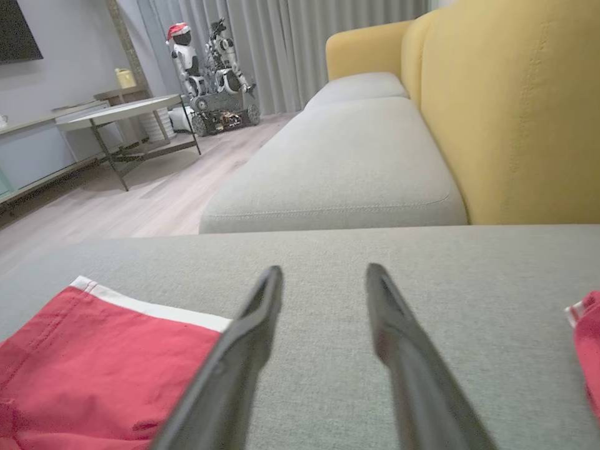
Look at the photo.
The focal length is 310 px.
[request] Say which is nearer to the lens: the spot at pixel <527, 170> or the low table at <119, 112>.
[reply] The spot at pixel <527, 170>.
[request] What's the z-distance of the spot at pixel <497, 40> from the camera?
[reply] 45.8 cm.
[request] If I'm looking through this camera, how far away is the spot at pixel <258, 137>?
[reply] 279.1 cm.
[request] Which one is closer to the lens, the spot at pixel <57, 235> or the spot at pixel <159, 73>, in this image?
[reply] The spot at pixel <57, 235>.
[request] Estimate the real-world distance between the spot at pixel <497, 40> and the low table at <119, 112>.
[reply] 214.9 cm.
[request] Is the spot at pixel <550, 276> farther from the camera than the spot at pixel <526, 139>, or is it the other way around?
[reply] The spot at pixel <526, 139>.
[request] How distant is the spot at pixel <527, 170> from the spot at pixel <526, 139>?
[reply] 4.6 cm.
